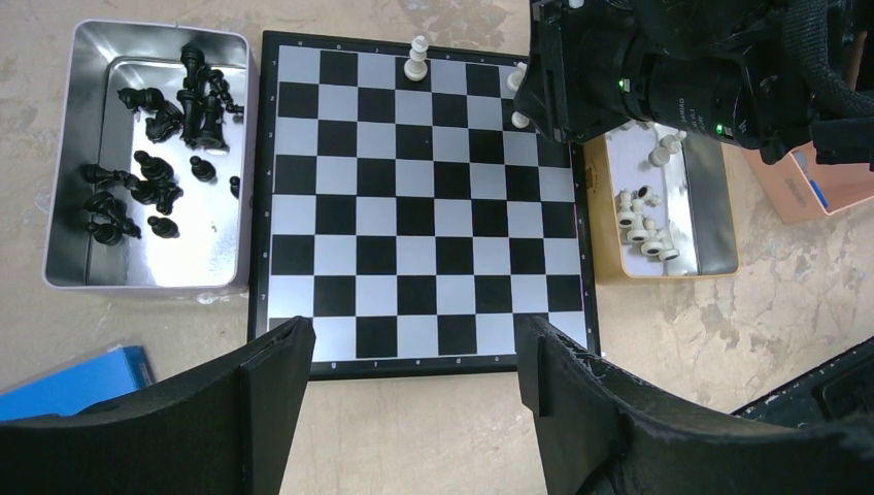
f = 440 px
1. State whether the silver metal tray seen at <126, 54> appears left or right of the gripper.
Left
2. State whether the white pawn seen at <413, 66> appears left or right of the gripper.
Left
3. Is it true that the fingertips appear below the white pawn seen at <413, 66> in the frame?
Yes
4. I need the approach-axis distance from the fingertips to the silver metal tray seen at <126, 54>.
26.4 cm
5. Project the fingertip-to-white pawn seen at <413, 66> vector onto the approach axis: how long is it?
28.4 cm
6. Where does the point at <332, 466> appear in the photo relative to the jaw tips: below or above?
Below
